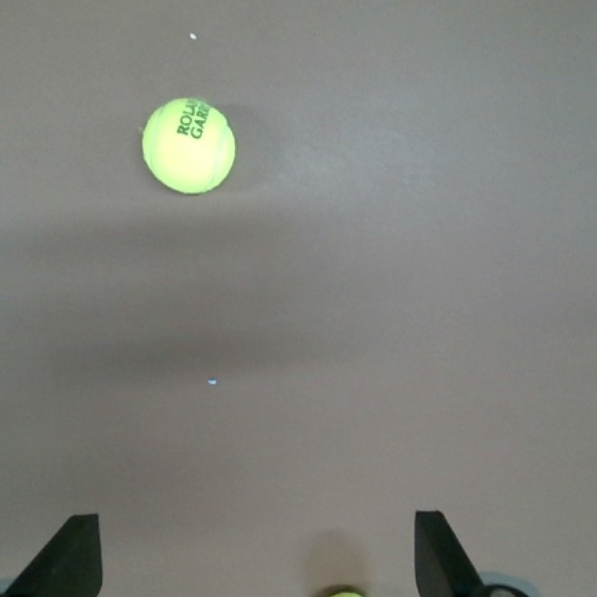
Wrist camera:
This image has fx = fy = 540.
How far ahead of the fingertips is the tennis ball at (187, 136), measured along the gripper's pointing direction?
23.1 centimeters ahead.

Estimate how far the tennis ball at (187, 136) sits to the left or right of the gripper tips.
Best guess: 6.1 centimeters left.

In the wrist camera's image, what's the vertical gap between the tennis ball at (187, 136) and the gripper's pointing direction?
I'd say 16.7 centimeters up.

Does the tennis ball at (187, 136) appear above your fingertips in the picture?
Yes.

